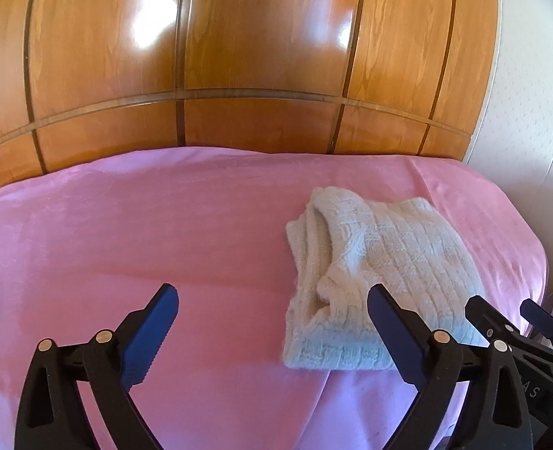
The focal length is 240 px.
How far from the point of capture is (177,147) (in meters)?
0.478

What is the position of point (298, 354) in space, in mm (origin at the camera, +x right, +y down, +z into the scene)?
(18, 102, 170)

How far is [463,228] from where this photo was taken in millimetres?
379

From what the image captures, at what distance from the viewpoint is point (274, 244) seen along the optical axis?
313 millimetres

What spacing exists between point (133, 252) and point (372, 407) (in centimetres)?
32.1

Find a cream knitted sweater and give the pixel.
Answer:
(387, 269)

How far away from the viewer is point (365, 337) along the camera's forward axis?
160 mm

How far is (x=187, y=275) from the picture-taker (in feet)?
0.847

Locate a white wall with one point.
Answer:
(539, 116)

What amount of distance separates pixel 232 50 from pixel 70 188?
42.9 centimetres

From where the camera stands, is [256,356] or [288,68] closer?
[256,356]

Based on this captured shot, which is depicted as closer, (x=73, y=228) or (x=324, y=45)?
(x=73, y=228)

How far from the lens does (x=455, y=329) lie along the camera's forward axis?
6.40 inches

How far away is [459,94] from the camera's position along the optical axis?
1.815ft

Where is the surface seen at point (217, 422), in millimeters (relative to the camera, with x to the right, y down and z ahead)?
(-48, 164, 145)

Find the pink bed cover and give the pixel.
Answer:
(118, 234)

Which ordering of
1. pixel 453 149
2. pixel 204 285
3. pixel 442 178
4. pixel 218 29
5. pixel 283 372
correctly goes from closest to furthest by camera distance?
pixel 283 372
pixel 204 285
pixel 218 29
pixel 442 178
pixel 453 149

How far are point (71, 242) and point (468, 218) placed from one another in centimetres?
74.9

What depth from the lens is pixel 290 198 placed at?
1.252 feet

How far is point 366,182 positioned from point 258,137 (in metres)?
0.266
